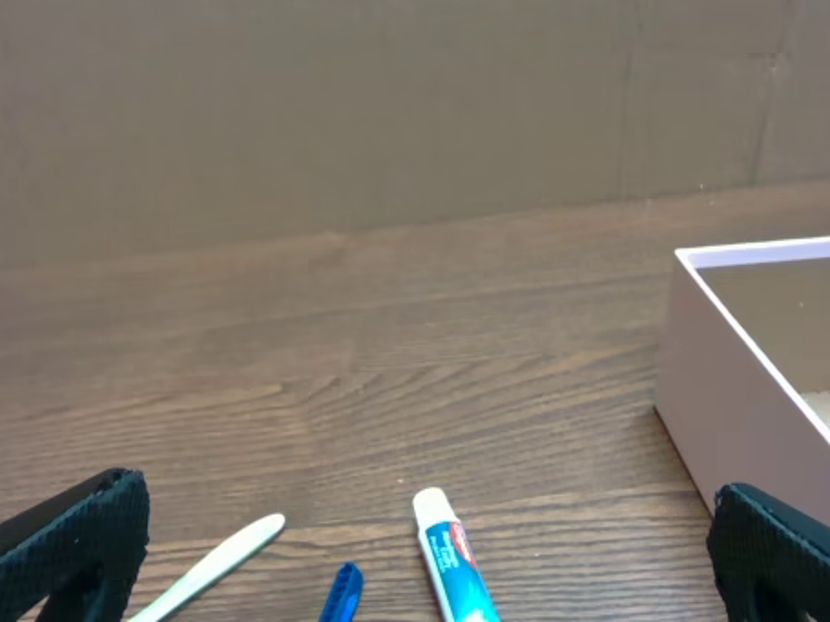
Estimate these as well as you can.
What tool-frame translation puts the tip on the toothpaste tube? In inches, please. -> right by 1, down by 5 and forward by 4
